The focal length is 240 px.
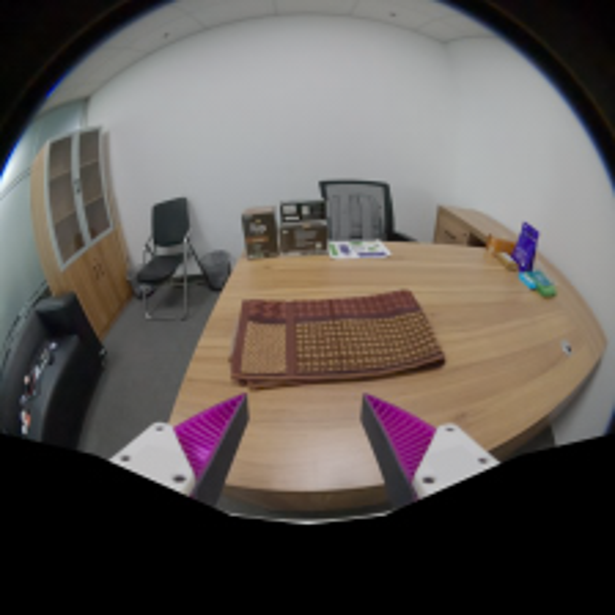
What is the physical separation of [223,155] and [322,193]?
0.918 metres

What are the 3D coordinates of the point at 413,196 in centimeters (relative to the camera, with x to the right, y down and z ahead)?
(87.7, -91.9, 171.4)

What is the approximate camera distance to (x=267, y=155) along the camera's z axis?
150.1 centimetres

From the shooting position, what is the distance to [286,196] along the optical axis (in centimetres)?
170.1

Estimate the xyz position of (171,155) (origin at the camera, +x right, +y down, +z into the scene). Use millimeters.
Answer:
(-1087, -1208, 1384)

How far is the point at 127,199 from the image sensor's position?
1521 mm

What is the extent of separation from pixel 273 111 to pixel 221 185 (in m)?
0.710

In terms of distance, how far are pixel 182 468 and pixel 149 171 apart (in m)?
2.211

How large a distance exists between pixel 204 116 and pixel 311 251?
1588mm

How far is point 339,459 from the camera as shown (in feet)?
0.847

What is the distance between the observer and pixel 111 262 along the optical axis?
5.136 ft

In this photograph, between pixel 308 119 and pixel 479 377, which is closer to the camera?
pixel 479 377

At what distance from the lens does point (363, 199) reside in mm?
1135

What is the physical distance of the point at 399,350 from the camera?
1.269 feet

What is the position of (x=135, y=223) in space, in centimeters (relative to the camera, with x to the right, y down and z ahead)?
(-157.3, -75.8, 167.3)

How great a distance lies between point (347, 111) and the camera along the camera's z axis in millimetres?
1303

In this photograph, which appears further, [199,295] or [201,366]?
[199,295]

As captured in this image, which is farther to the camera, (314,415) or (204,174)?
(204,174)

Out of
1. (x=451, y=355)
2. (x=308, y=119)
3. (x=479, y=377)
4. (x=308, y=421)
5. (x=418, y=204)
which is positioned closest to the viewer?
(x=308, y=421)

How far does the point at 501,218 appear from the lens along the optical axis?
3.980ft

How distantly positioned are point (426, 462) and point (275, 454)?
0.819 ft

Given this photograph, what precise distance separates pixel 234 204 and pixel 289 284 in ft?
4.708

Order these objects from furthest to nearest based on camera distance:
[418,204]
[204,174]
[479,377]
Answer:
[418,204] > [204,174] > [479,377]
